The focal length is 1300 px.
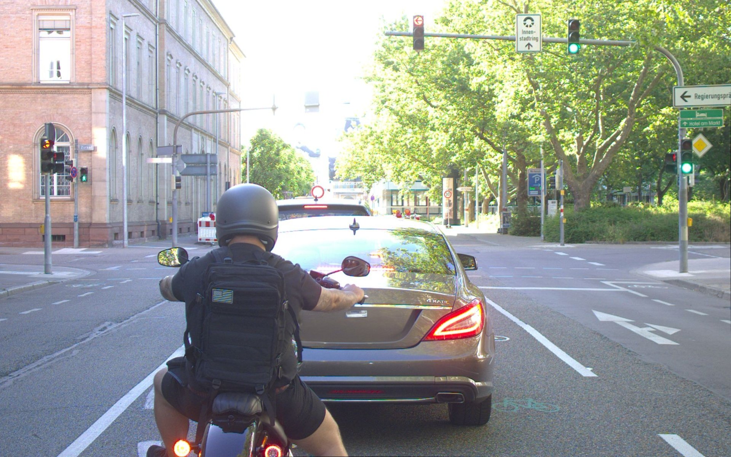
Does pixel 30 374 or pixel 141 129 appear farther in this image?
pixel 141 129

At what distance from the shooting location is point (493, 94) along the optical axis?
2724 inches

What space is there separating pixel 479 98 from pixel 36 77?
28763 mm

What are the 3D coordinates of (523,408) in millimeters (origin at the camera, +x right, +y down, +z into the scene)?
(1225, 1395, 9954)

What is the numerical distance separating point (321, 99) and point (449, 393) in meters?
44.5

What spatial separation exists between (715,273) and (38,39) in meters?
28.5

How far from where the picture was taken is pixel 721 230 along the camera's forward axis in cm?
5178

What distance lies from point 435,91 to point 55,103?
31.4 metres

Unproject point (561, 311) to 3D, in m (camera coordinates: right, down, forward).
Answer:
(2.94, 1.29, 19.26)

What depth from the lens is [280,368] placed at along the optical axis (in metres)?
4.93

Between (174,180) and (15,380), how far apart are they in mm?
49245

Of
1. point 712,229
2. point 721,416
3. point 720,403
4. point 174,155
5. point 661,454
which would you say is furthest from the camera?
point 174,155

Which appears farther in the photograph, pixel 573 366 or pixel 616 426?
pixel 573 366

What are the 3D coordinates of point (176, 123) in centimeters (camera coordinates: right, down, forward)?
(-869, -464, 6077)

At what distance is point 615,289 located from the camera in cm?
2498

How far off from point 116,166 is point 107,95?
2619 mm

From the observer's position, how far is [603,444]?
8.54m

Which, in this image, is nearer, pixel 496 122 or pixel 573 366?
pixel 573 366

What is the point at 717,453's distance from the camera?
825cm

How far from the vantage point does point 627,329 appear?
16643mm

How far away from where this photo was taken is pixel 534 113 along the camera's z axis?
55.5 meters

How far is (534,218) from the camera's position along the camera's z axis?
7106cm

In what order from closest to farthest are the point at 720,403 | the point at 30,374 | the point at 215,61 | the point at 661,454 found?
the point at 661,454, the point at 720,403, the point at 30,374, the point at 215,61
